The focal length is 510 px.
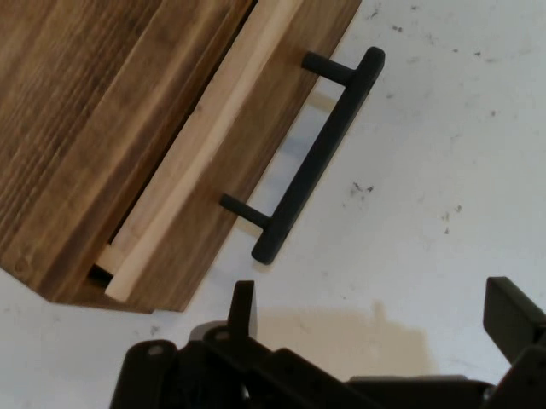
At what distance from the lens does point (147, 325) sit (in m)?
0.439

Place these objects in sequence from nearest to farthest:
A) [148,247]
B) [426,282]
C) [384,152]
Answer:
1. [148,247]
2. [426,282]
3. [384,152]

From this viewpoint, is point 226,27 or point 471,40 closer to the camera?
point 226,27

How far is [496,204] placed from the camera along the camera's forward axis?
1.331ft

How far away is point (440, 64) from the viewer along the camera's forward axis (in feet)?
1.466

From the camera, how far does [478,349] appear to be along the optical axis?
380mm

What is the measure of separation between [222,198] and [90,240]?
0.326 ft

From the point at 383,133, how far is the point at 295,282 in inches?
5.79

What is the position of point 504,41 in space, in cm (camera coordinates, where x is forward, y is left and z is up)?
(44.0, -19.5, 13.8)

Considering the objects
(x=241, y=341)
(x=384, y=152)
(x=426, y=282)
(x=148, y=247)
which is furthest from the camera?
(x=384, y=152)

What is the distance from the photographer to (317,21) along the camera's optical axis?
390 millimetres

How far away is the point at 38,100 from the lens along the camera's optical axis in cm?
35.4

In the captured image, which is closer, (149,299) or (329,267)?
(149,299)

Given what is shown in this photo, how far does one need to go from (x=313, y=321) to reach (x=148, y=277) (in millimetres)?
143

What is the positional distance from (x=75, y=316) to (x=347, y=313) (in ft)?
0.774

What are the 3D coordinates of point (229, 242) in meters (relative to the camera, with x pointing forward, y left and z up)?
(0.442, 0.038, -0.033)

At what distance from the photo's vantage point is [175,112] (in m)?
0.335

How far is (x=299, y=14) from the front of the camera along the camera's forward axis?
0.359m

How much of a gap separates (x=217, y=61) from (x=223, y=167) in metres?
0.072

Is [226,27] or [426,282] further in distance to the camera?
[426,282]

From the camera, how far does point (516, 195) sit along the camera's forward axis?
1.327 feet

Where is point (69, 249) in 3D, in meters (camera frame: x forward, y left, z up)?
(0.322, 0.126, -0.028)

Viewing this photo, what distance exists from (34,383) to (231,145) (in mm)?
277
